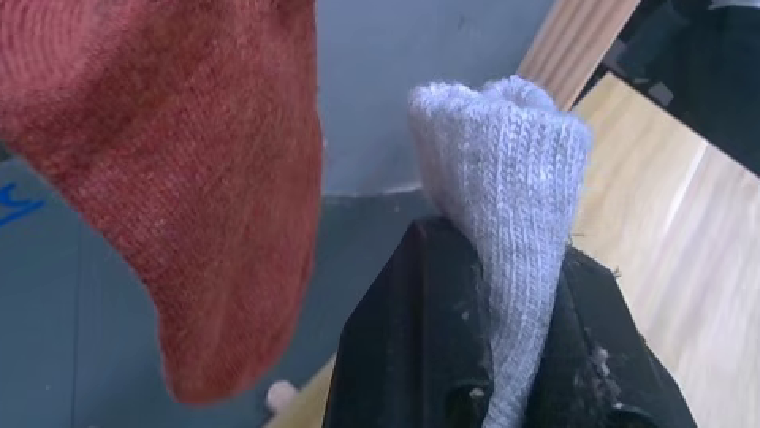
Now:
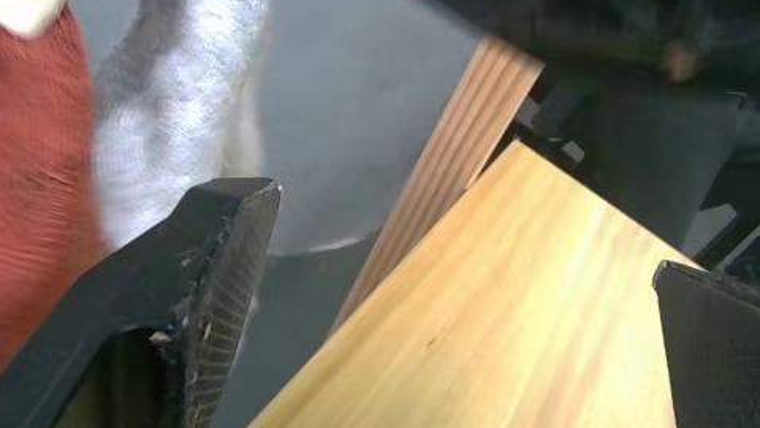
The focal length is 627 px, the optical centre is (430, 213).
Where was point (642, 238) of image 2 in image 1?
[746, 184]
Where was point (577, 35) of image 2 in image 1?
moved
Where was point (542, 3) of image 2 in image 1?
moved
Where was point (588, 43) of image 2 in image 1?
moved
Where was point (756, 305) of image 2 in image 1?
on the gripper
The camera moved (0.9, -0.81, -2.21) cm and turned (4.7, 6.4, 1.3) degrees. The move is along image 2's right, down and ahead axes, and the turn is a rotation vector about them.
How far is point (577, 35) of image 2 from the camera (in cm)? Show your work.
In image 1: it moved, so can't triangulate
Estimated depth ≈ 9.3 cm
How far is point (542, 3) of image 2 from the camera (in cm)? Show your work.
In image 1: it moved, so can't triangulate
Estimated depth ≈ 9.2 cm
